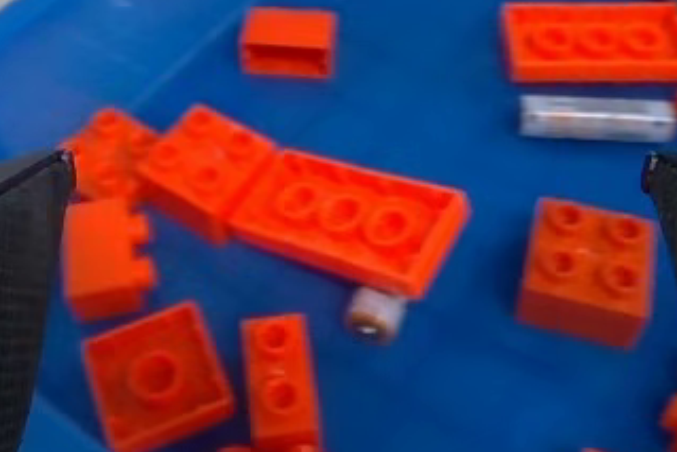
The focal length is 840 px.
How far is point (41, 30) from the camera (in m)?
0.227
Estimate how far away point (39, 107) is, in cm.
23.4
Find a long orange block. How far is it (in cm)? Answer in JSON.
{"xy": [380, 230], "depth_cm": 21.5}
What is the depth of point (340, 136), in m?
0.260
